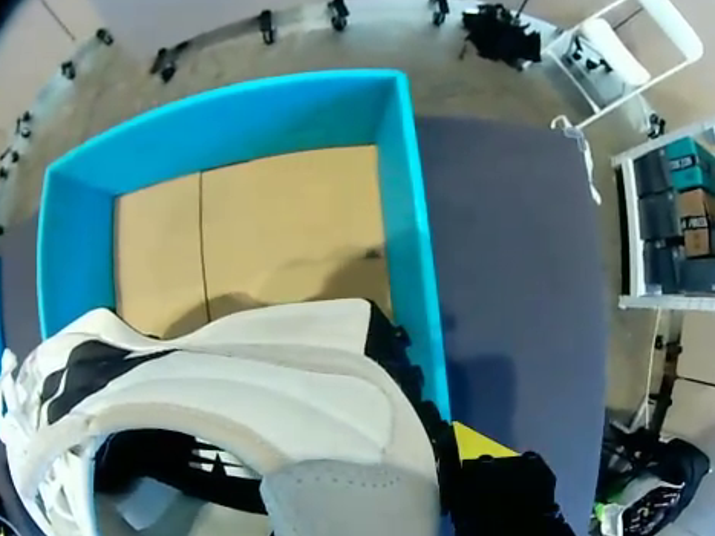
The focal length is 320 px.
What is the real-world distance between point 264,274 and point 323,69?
1.22 metres

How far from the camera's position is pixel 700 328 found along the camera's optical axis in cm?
93.2

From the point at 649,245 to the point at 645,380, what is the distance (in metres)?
0.80

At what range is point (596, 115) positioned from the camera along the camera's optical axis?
114.9 cm

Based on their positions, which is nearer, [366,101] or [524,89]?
[366,101]

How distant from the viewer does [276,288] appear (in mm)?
343

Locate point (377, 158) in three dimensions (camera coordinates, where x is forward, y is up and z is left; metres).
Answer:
(0.358, 0.126, -0.019)

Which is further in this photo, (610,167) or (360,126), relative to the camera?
(610,167)

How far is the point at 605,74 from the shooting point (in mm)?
1337

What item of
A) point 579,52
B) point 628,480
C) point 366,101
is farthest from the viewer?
point 579,52

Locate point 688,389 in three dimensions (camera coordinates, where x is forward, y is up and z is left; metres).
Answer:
(0.938, -0.612, -1.742)

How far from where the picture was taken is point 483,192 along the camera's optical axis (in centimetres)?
37.2

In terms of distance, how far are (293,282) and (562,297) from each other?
0.34 m

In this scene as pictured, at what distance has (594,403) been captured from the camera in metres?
0.36

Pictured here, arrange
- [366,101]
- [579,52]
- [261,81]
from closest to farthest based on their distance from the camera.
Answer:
[261,81] → [366,101] → [579,52]

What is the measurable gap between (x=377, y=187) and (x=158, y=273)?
27.8 centimetres

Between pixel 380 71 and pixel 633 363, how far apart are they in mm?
1815

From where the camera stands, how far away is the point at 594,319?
368mm

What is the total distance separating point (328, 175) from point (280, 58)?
4.025ft

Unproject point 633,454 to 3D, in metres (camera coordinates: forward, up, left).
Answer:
(0.865, -0.826, -1.207)

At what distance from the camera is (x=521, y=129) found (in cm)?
38.4

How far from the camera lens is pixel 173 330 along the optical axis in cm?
33.3

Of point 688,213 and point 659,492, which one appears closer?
point 659,492
